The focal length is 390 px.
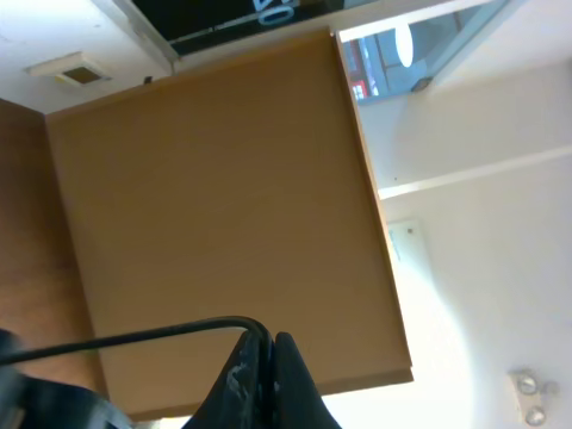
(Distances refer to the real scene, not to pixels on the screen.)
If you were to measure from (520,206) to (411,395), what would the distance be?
139.3 cm

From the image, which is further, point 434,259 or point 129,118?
point 434,259

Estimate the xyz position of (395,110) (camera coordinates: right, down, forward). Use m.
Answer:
(0.587, -0.563, 2.104)

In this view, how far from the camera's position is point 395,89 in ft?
6.68

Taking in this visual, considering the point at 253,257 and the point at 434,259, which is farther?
the point at 434,259

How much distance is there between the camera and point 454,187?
7.938 feet

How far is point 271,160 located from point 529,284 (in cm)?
223.3

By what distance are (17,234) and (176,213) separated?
1.151ft

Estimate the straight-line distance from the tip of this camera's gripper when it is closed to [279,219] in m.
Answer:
0.86

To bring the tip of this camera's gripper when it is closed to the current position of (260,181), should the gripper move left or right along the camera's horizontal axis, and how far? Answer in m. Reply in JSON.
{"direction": "left", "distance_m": 0.061}

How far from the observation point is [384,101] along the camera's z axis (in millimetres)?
2108

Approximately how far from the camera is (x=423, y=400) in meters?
2.56

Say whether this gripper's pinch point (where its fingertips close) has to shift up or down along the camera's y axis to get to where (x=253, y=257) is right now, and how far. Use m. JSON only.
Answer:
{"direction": "down", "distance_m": 0.074}

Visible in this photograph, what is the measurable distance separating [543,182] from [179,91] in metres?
2.34

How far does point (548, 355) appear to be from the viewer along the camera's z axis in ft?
8.03

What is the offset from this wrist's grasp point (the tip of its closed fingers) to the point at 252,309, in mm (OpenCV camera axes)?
(-82, 203, 872)

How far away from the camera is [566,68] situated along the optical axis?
6.606ft

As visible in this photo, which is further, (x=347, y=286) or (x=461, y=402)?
(x=461, y=402)

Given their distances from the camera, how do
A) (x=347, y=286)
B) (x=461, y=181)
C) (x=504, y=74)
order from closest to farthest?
(x=347, y=286), (x=504, y=74), (x=461, y=181)

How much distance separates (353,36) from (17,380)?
0.99 meters

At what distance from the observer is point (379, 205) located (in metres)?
0.92

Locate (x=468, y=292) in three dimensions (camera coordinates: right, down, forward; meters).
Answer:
(1.162, 0.496, 2.484)

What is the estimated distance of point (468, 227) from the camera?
2442 mm

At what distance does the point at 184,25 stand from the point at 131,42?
14.3 centimetres

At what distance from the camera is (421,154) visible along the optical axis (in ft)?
6.90

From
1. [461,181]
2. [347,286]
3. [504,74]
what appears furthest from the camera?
[461,181]

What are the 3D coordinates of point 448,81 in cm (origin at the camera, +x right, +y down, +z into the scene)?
(78.3, -64.2, 188.2)
